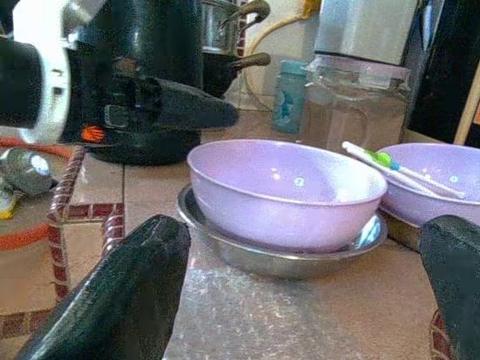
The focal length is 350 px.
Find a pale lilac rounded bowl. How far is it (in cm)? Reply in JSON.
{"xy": [287, 213], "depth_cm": 20.3}
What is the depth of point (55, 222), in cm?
29.5
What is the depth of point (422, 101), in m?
0.487
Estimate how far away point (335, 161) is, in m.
0.298
